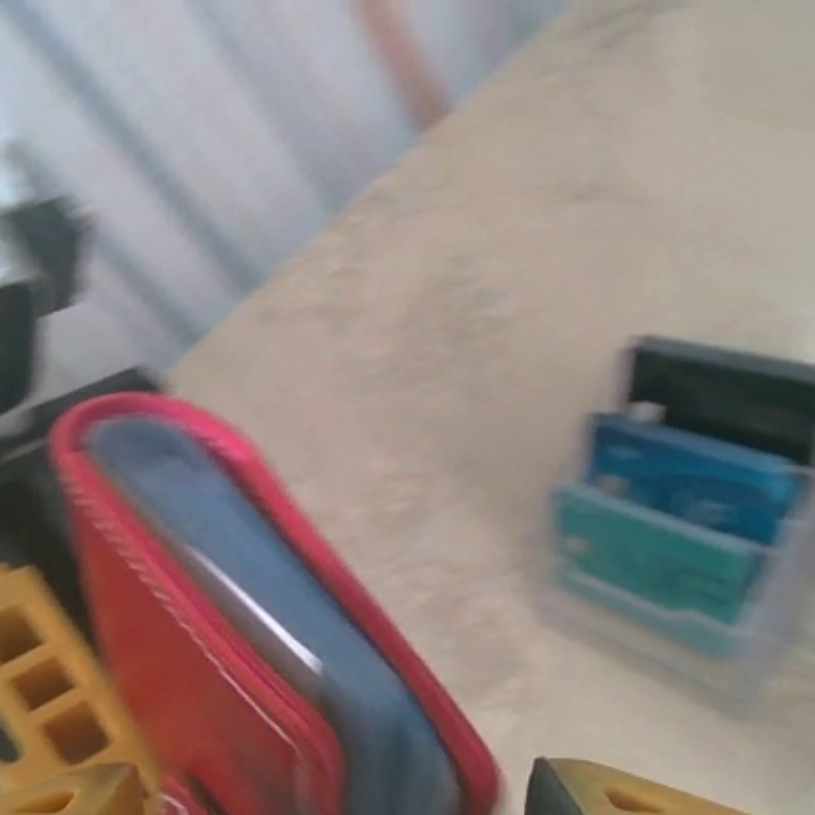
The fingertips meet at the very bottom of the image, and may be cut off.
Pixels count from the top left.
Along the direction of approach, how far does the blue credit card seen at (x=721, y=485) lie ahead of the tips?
The blue credit card seen at (x=721, y=485) is 22.8 centimetres ahead.
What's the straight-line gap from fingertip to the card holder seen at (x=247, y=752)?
It's 1.2 centimetres.
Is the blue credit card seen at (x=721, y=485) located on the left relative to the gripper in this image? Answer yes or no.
no
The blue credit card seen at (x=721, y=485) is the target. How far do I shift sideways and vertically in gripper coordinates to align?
To line the gripper up with the blue credit card seen at (x=721, y=485) in its own frame, it should move 15.0 centimetres to the right and 6.9 centimetres down.
